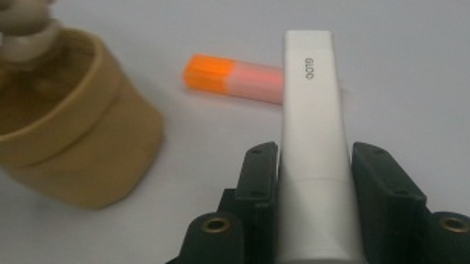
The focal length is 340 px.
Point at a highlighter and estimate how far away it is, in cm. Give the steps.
Position in the image: (215, 75)
Edges: (231, 94), (237, 62)
Span in pixels = sqrt((237 - 231)**2 + (94 - 62)**2) = 33 px
Real span ~ 2.4 cm
Depth = focal length * real span / span in pixels = 340 * 2.4 / 33 = 24.7 cm
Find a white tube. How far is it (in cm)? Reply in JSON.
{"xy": [320, 252], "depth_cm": 7.4}
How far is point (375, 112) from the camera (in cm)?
22.9
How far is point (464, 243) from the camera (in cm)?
6.2
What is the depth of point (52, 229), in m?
0.193
